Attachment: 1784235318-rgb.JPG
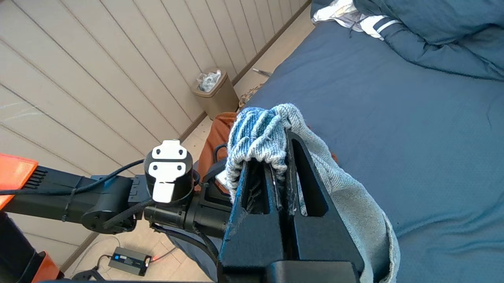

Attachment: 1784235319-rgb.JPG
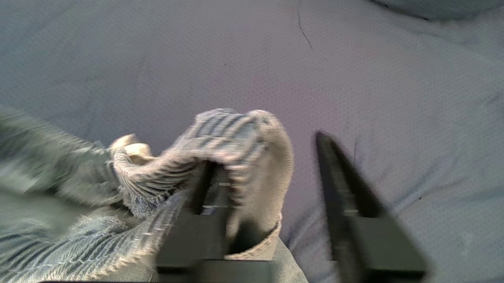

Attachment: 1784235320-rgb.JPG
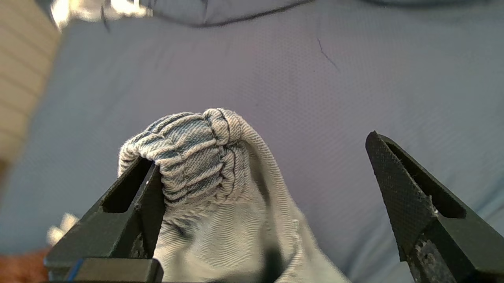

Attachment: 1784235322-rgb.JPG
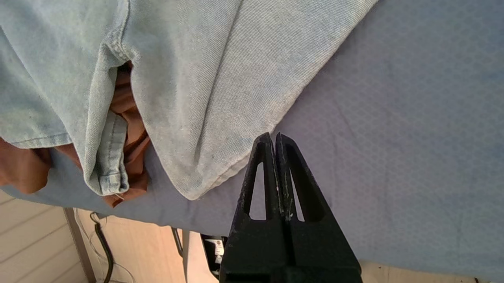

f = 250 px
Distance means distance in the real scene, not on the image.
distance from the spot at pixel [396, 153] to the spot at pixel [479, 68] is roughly 96 mm
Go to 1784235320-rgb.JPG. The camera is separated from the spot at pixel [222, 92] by 540 mm.
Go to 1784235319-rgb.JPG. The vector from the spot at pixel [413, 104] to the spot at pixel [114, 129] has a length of 541 mm.
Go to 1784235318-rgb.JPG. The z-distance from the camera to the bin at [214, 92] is 1627 mm.
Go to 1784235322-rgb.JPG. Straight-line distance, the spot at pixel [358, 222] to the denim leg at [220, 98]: 210 mm.
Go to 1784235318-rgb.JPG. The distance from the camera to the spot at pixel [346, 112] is 869 mm.
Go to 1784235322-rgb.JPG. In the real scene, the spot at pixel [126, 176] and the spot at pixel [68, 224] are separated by 1505 mm, point to point.
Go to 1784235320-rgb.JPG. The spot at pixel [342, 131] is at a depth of 453 mm.
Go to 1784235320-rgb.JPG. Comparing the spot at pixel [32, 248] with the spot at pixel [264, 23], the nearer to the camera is the spot at pixel [32, 248].
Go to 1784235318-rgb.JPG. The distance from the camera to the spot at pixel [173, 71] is 1572 mm.
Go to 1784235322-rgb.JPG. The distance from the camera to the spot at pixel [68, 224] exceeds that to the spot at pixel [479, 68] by 1230 mm.
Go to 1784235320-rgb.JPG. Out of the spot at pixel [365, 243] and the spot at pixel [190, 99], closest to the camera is the spot at pixel [365, 243].
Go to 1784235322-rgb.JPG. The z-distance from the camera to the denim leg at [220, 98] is 277 mm.
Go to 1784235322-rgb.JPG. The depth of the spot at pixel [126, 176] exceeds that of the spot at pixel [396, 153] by 62 mm.
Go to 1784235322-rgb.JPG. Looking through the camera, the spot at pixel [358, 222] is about 291 mm away.
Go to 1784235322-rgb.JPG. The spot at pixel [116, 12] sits 261 mm from the camera.
